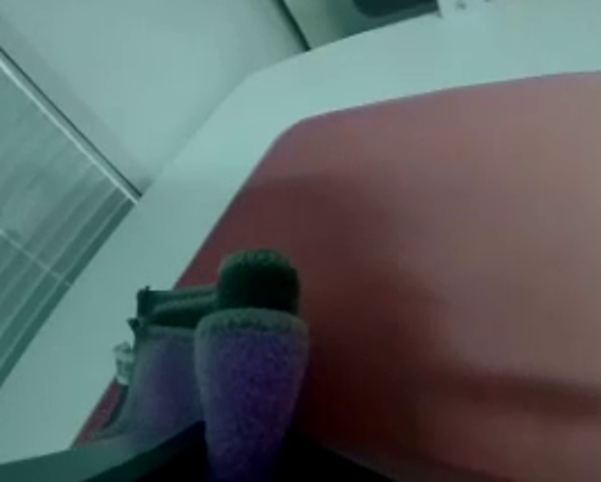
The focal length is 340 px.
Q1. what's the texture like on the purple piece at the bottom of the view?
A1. fuzzy and speckled

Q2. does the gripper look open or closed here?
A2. closed or nearly closed

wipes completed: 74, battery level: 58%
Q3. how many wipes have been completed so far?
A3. 74 wipes

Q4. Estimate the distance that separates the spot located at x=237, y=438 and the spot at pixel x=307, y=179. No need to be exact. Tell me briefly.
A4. roughly 172 millimetres

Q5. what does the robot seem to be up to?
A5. it seems to be working over a reddish surface with a pale border, but the exact task isn't clear.

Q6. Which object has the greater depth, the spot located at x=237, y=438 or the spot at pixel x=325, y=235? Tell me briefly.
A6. The spot at pixel x=325, y=235 is more distant.

